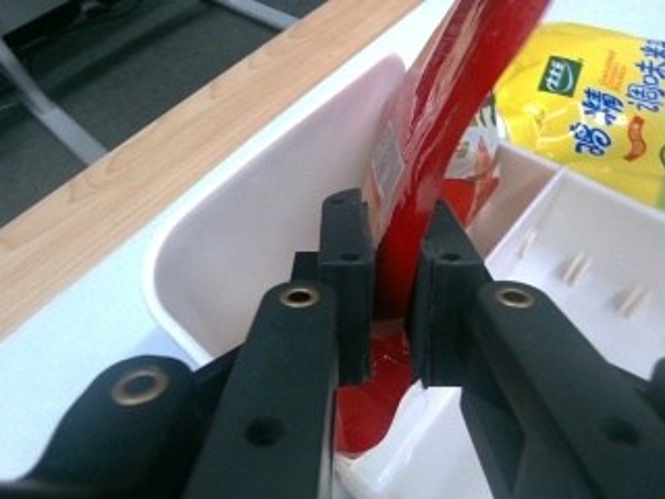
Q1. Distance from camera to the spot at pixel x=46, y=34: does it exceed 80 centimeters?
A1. yes

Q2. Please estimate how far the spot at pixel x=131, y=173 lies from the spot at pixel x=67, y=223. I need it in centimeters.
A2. It comes to 5.0 centimeters.

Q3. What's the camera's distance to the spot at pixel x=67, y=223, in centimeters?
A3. 28.6 centimeters from the camera.

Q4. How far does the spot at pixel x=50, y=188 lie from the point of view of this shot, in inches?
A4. 49.3 inches or so.

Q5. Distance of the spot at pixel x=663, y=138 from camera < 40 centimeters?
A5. yes

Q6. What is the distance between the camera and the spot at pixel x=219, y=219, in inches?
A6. About 5.4 inches.

